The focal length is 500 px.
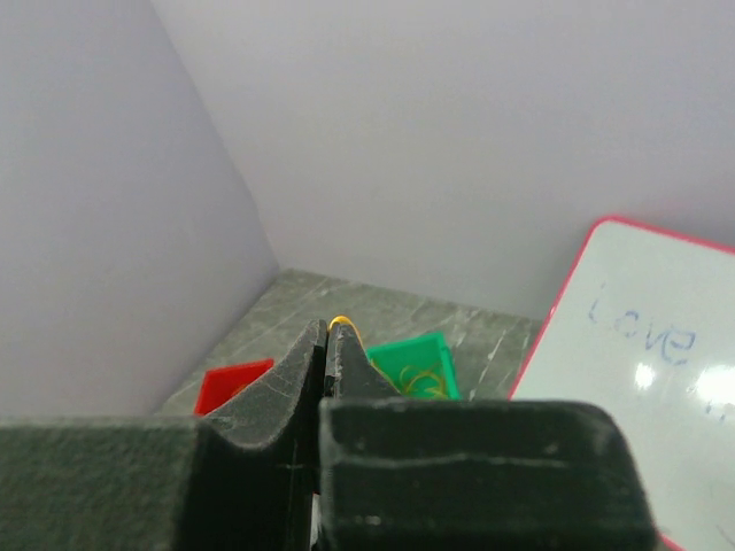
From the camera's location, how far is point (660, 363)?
1.798ft

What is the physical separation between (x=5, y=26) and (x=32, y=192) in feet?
0.698

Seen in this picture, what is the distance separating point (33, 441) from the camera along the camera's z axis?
1.27 inches

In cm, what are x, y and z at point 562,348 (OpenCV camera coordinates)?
(24.4, 9.2, 63.4)

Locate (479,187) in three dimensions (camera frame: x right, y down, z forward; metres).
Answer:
(0.156, -0.123, 0.705)

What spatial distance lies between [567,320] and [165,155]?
0.687 m

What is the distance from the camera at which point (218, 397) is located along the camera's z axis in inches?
31.42

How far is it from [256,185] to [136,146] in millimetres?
237

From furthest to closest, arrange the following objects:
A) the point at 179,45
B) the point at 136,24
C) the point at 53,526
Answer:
the point at 179,45 > the point at 136,24 > the point at 53,526

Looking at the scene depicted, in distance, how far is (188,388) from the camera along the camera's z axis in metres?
0.902

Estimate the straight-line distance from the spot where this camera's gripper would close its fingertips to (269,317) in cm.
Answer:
86.0

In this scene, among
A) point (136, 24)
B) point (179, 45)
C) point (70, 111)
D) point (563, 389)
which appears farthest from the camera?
point (179, 45)

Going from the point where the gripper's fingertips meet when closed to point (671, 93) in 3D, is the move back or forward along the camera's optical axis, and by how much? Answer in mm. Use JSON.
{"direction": "forward", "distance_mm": 358}

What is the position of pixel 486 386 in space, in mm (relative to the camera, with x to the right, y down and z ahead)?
(173, 161, 733)

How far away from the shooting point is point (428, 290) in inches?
35.51

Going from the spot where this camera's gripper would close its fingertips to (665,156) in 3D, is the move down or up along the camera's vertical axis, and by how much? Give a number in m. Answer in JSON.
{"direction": "up", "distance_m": 0.147}

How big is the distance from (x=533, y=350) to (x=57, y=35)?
0.783 m

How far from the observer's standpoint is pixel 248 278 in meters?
1.044

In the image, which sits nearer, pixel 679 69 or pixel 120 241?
pixel 679 69

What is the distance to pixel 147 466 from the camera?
3.2 cm

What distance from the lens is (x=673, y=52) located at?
0.483m

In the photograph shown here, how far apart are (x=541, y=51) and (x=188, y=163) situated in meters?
0.615

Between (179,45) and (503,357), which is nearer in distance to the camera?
(503,357)

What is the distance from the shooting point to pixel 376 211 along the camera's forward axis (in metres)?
0.843

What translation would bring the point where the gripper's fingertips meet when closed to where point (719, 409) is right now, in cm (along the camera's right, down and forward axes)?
(35.8, 11.4, 35.0)

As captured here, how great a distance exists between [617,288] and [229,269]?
69.9 centimetres
